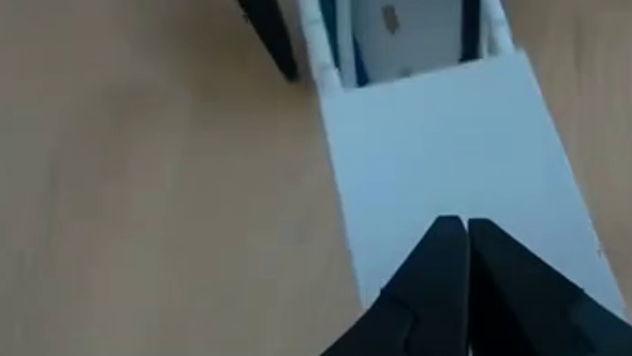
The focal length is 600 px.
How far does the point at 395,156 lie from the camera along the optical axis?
0.130 metres

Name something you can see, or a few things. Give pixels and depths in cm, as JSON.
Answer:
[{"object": "white cover", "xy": [451, 149], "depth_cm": 12.7}]

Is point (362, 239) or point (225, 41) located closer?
point (362, 239)

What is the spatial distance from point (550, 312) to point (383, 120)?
74 millimetres

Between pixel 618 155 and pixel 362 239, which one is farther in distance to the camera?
pixel 618 155

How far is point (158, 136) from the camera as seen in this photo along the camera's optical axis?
8.22 inches

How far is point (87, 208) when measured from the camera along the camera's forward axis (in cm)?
20.3

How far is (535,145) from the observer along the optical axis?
0.122 metres

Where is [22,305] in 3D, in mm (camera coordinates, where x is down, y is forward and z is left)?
(38, 195, 86)

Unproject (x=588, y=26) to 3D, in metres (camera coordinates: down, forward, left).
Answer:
(-0.051, 0.190, -0.092)

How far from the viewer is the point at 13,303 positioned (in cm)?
19.6

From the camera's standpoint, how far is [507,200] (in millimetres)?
119

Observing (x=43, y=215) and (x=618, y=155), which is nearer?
(x=618, y=155)

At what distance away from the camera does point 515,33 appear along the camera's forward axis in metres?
0.195

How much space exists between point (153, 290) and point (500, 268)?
0.131 metres

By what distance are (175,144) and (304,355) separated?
82 mm

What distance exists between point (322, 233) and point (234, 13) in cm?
9.3

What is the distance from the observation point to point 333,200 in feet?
0.610
